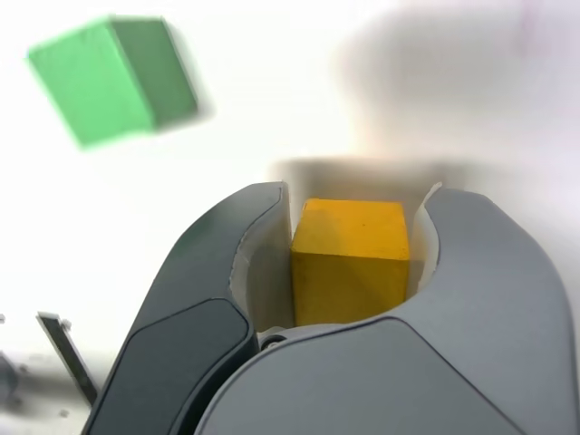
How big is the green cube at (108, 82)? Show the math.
True size ≈ 5.4 cm
Edges: (55, 104), (178, 55)
Size in the image = √((178 − 55)² + (104 − 55)²) = 132 px
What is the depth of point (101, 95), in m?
0.131
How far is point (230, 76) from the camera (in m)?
0.158
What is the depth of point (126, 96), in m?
0.130
